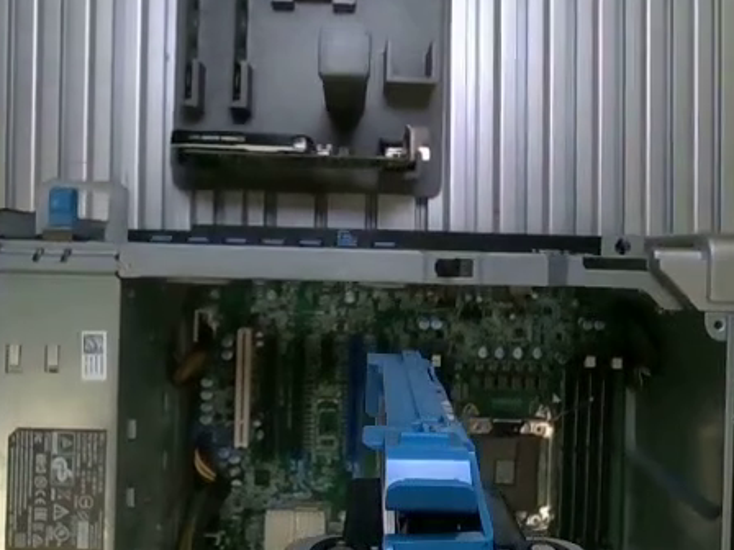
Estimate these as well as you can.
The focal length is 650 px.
(1) How far off is the spot at pixel column 669, row 408 from whoever took this picture?
Solution: Approximately 43.2 cm
(2) Give me the direct distance from the spot at pixel column 669, row 408 to the spot at pixel column 341, row 408.
Solution: Approximately 23.0 cm
(3) depth of the spot at pixel column 464, row 125
Solution: Approximately 50.1 cm
(4) Can you tell if the spot at pixel column 580, row 403 is more than 80 cm away from the camera? Return a boolean.
Solution: False
(5) What is the distance between the spot at pixel column 325, row 287 and the spot at pixel column 623, row 388, measured point to point?
Solution: Approximately 24.2 cm
(6) Report the depth value at the spot at pixel column 341, row 408.
Solution: Approximately 49.0 cm
(7) How far is the spot at pixel column 623, row 388 from where the picture was taken?
Solution: Approximately 49.6 cm
(8) How far back from the lens is the spot at pixel column 325, row 287?
Solution: Approximately 48.6 cm
